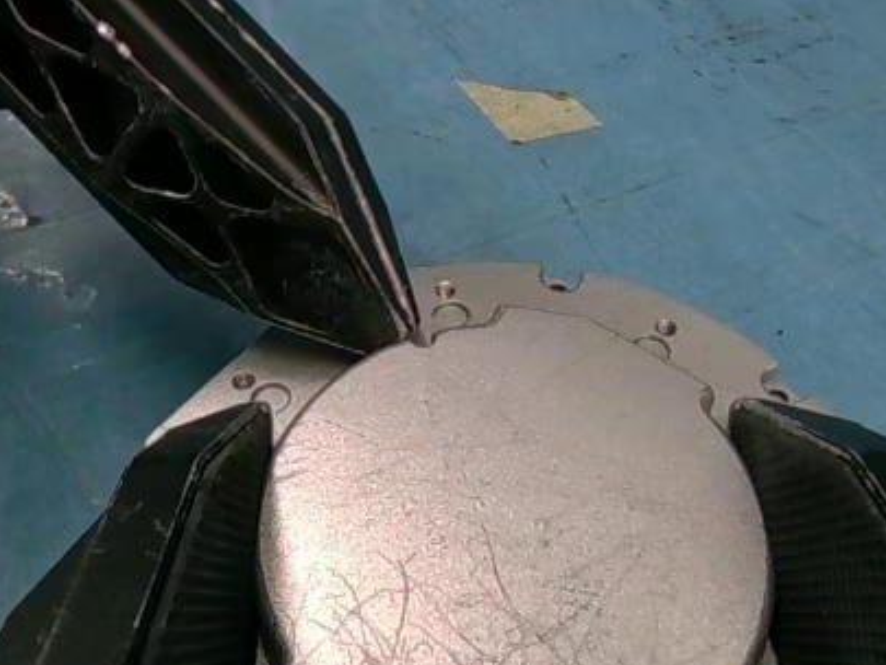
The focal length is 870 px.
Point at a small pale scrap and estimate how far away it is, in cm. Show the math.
Pixel: (528, 108)
Opposite edges: (479, 110), (600, 124)
Apparent size = sqrt((600 - 479)**2 + (124 - 110)**2) = 122 px
Actual size ~ 2.7 cm
Depth = focal length * actual size / apparent size = 870 * 2.7 / 122 = 19.3 cm
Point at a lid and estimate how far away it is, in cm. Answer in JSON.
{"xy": [515, 556], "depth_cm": 8.6}
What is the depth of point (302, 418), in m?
0.10
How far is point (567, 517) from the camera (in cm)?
8.9
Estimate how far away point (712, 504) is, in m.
0.09
